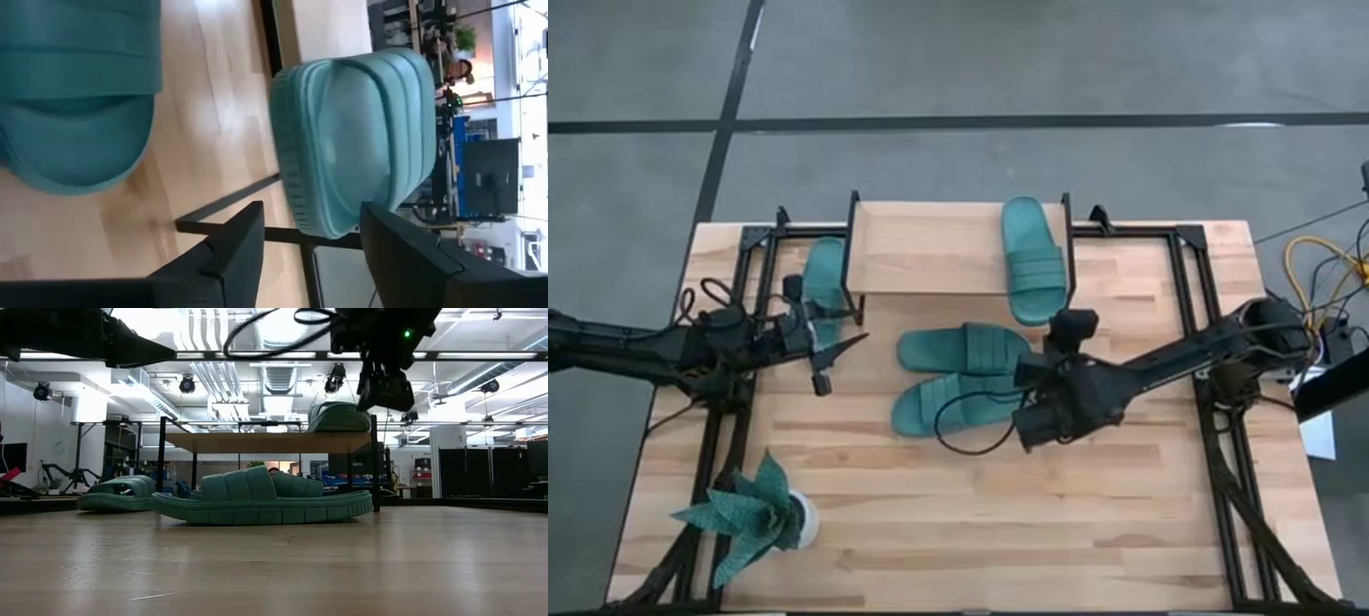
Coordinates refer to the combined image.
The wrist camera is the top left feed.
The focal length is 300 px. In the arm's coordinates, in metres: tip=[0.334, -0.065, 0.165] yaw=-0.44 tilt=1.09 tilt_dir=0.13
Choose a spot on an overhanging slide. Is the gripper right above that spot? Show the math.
Overhanging slide: at (358, 138)
Going straight down, the gripper lands at: (91, 208)
Error right in the picture ≈ 0.033 m
Error up in the picture ≈ 0.034 m
Picture right, in the arm's axes = (cos(yaw), sin(yaw)) = (cos(-0.44), sin(-0.44)) = (0.905, -0.426)
Picture up, in the arm's axes = (-sin(yaw), cos(yaw)) = (0.426, 0.905)
Move = error right × picture right + error up × picture up = 0.033 × (0.905, -0.426) + 0.034 × (0.426, 0.905) = (0.044, 0.017) m
Goal = tip + move = (0.334, -0.065) + (0.044, 0.017) = (0.378, -0.048) m
Distance to move = √(0.044² + 0.017²) = 0.047 m
Lined up (within 0.02 m)? 0.047 ≥ 0.02, so no
